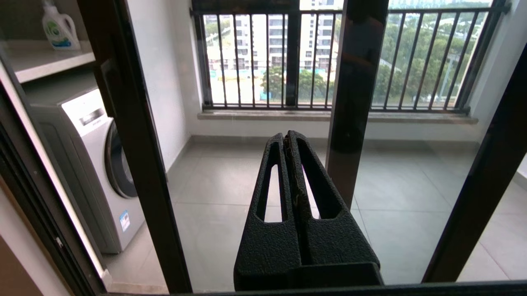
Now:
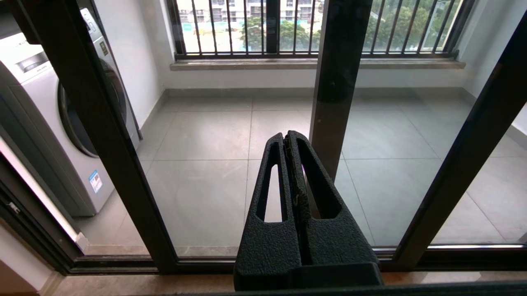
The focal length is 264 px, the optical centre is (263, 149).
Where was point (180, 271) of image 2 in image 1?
out of view
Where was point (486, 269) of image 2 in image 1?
out of view
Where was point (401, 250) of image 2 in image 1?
out of view
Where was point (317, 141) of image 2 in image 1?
hidden
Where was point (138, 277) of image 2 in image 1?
out of view
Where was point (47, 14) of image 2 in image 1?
[122, 88]
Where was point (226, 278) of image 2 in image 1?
out of view
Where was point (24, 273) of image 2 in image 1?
out of view
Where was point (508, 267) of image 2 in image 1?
out of view
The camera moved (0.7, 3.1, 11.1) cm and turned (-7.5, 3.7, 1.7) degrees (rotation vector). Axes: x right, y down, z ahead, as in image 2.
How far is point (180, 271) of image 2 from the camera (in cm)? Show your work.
Same point in image 1: out of view, so can't triangulate
Depth: about 105.6 cm
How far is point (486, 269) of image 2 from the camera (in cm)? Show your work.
Same point in image 1: out of view, so can't triangulate
Depth: about 108.2 cm
